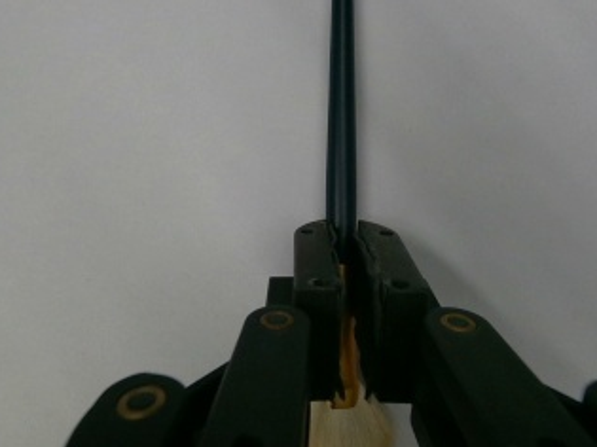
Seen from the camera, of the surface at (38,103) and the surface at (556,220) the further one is the surface at (38,103).
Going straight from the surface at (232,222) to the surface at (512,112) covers 82mm.
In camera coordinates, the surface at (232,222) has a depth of 115mm.
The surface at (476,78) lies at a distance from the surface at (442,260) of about 52mm.
